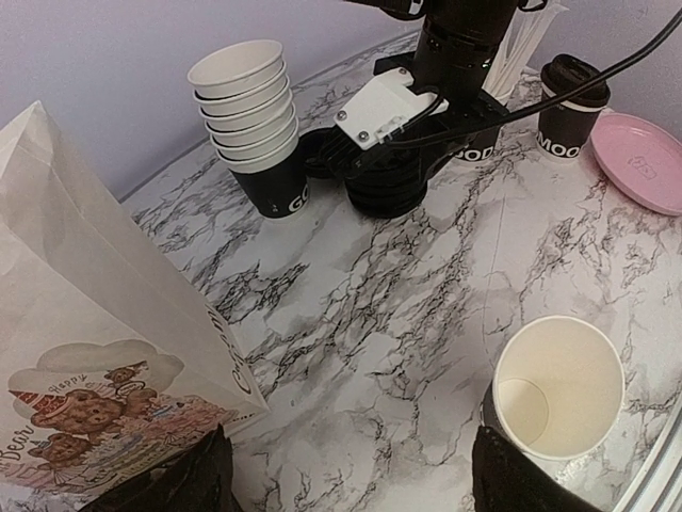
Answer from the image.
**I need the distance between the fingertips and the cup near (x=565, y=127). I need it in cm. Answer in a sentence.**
Measured at the fingertips, my distance to the cup near (x=565, y=127) is 42.9 cm.

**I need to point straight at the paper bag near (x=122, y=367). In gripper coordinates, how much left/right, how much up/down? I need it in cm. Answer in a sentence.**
The sideways and vertical offset from the gripper's axis to the paper bag near (x=122, y=367) is 11.8 cm left and 2.7 cm down.

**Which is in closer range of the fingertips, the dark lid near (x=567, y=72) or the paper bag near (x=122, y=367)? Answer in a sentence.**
Of the dark lid near (x=567, y=72) and the paper bag near (x=122, y=367), the fingers are closer to the paper bag.

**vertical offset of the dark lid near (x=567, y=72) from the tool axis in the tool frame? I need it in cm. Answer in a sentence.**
The up/down offset of the dark lid near (x=567, y=72) from the tool axis, in the gripper's own frame, is 15.3 cm up.

